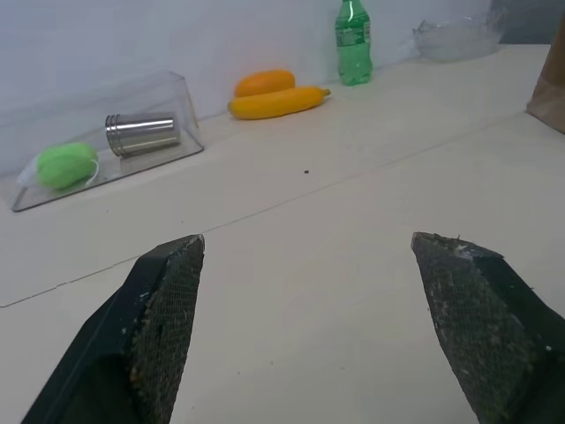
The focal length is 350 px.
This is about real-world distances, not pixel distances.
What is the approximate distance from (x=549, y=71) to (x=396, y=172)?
18.6cm

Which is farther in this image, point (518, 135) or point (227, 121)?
point (227, 121)

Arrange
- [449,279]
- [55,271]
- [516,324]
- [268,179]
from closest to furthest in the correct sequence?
[516,324]
[449,279]
[55,271]
[268,179]

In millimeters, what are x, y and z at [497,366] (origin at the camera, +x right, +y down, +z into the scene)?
(40, 29, 64)

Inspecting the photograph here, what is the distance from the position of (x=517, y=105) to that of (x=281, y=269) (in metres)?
0.363

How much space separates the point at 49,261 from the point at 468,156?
0.382m

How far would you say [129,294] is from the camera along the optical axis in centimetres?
6.7

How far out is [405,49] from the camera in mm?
741

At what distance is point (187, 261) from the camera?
0.289 feet

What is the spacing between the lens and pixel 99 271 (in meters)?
0.268

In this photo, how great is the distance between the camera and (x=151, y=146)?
1.639 ft

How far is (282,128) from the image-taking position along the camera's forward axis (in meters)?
0.497

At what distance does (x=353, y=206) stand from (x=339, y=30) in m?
0.460

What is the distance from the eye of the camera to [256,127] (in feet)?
1.721

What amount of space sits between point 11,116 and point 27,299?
40.5 cm

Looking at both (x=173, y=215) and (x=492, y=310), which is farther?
(x=173, y=215)

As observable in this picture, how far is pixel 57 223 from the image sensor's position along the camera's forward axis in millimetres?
365

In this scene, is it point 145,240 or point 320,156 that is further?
point 320,156

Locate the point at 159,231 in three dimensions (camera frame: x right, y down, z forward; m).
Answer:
(-0.107, 0.016, 0.304)

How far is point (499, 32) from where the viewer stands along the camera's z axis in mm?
641

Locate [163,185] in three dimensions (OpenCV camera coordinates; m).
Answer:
(-0.135, -0.033, 0.397)

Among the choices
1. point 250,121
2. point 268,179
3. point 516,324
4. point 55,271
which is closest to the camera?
point 516,324

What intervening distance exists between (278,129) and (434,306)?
0.438m
